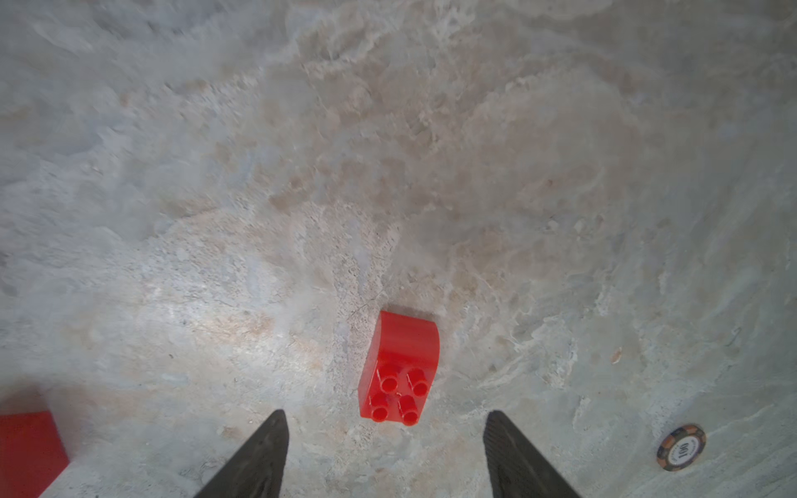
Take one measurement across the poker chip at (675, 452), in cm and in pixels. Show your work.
Physical span ≈ 4.2 cm
Endpoints: (662, 467), (701, 427)
Span in pixels = √((701 − 662)² + (467 − 427)²) = 56 px
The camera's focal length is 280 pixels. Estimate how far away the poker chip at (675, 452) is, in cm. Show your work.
Depth = focal length × physical span / span in pixels = 280 × 4.2 / 56 = 21.0 cm
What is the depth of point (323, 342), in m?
0.150
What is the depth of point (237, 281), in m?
0.135
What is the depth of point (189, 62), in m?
0.110
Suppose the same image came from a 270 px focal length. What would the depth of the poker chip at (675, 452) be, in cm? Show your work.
Depth = focal length × physical span / span in pixels = 270 × 4.2 / 56 = 20.2 cm
